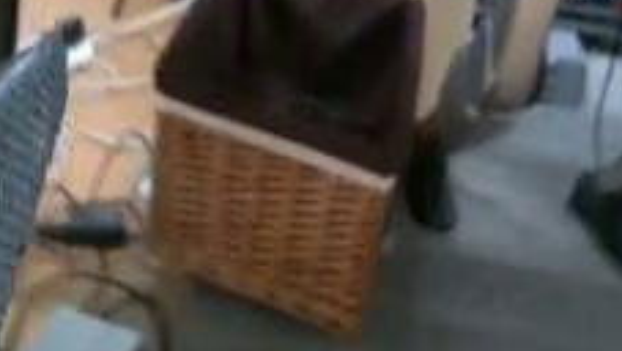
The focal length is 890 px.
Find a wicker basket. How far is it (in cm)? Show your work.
Position in the image: (267, 218)
Edges: (157, 180), (376, 260)
Size in pixels = sqrt((376 - 157)^2 + (260 - 180)^2) = 233 px
Actual size ≈ 28.3 cm
Distance from the camera = focal length * actual size / size in pixels = 890 * 28.3 / 233 = 108.1 cm
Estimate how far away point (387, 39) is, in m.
1.427
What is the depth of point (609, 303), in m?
1.256
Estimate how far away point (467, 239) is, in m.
1.336
